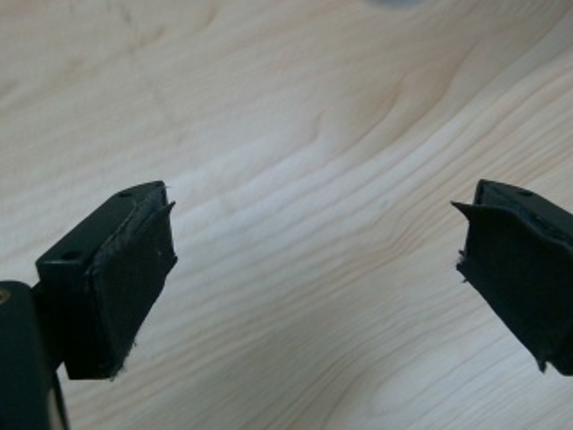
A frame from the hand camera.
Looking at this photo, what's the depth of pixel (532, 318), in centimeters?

Pixel (532, 318) sits about 7.8cm away.

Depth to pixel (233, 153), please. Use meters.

Around 0.194m.

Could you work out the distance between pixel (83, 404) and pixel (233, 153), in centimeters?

12.3cm or so.

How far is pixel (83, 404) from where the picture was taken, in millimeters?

About 148mm.

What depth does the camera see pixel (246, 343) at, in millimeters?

I'd estimate 158mm.

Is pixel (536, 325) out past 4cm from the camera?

yes

